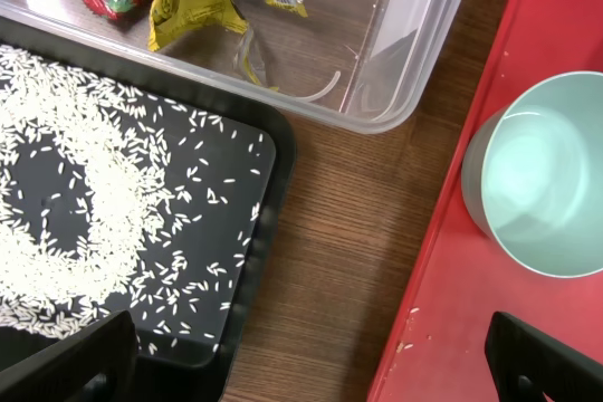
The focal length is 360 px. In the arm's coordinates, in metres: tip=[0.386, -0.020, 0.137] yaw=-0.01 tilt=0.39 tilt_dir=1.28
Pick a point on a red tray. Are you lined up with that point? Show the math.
Red tray: at (602, 312)
Going straight down, the gripper lands at: (287, 234)
Offset right in the image: about 0.241 m
Offset up in the image: about -0.062 m
Image right, in the arm's axes = (cos(yaw), sin(yaw)) = (cos(-0.01), sin(-0.01)) = (1.000, -0.010)
Image up, in the arm's axes = (-sin(yaw), cos(yaw)) = (0.010, 1.000)
Move = offset right * image right + offset up * image up = 0.241 * (1.000, -0.010) + (-0.062) * (0.010, 1.000) = (0.240, -0.064) m
New position = tip + move = (0.386, -0.020) + (0.240, -0.064) = (0.626, -0.084) m
Length of the move = sqrt(0.240^2 + (-0.064)^2) = 0.248 m
Lined up (within 0.02 m)? 0.248 >= 0.02, so no
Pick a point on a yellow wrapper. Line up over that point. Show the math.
Yellow wrapper: at (173, 20)
Going straight down, the gripper lands at: (287, 234)
Offset right in the image: about -0.059 m
Offset up in the image: about 0.115 m
Image right, in the arm's axes = (cos(yaw), sin(yaw)) = (cos(-0.01), sin(-0.01)) = (1.000, -0.010)
Image up, in the arm's axes = (-sin(yaw), cos(yaw)) = (0.010, 1.000)
Move = offset right * image right + offset up * image up = -0.059 * (1.000, -0.010) + 0.115 * (0.010, 1.000) = (-0.058, 0.116) m
New position = tip + move = (0.386, -0.020) + (-0.058, 0.116) = (0.328, 0.096) m
Length of the move = sqrt((-0.058)^2 + 0.116^2) = 0.130 m
Lined up before the move (within 0.02 m)? 0.130 >= 0.02, so no
